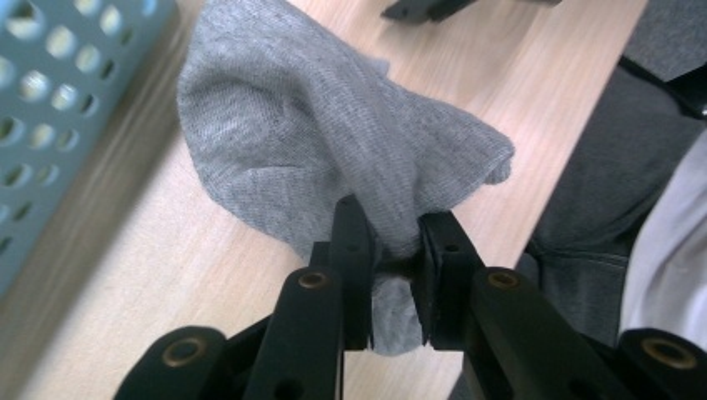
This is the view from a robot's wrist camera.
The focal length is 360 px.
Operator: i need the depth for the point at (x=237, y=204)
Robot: 12.6 centimeters
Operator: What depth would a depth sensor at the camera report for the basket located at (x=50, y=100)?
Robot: 11.1 centimeters
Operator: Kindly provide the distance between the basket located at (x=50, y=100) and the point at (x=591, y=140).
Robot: 34.4 centimeters
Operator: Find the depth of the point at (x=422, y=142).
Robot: 10.6 centimeters
